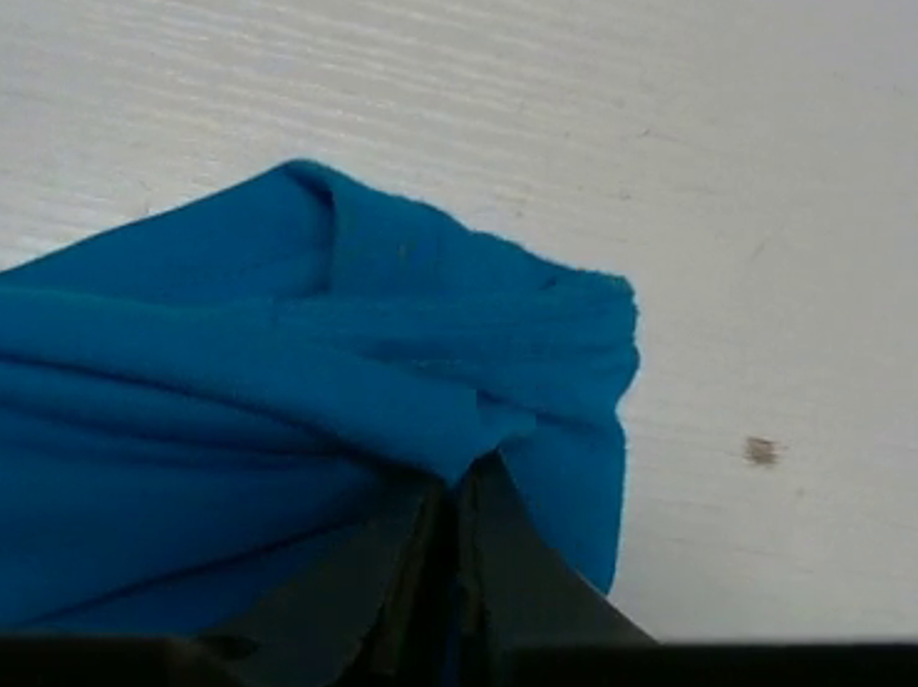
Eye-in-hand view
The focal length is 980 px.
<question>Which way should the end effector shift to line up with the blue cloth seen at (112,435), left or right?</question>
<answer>Left.</answer>
